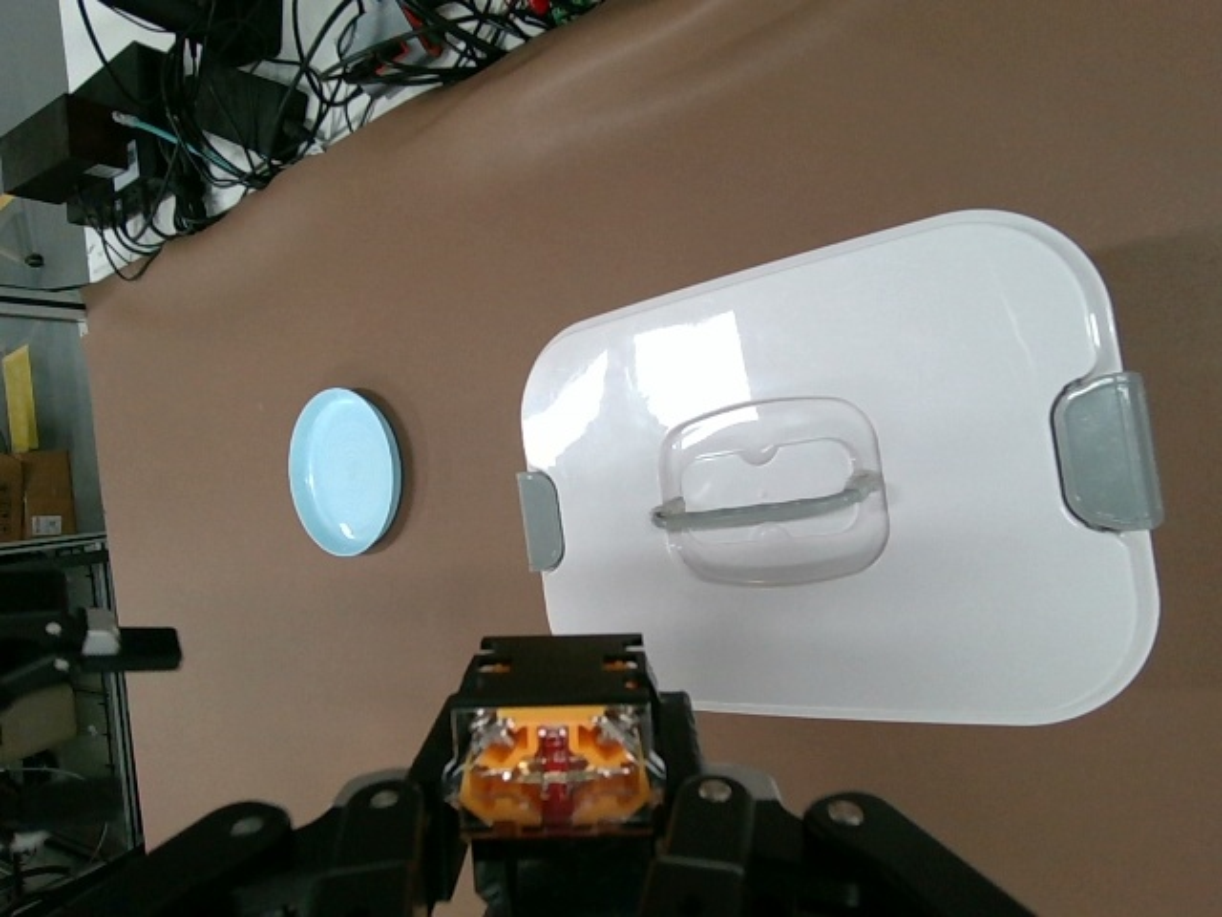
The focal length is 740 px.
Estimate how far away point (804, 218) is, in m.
0.525
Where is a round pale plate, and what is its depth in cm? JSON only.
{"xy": [346, 476], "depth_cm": 81.3}
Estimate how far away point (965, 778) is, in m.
0.487
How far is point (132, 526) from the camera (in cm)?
111.2
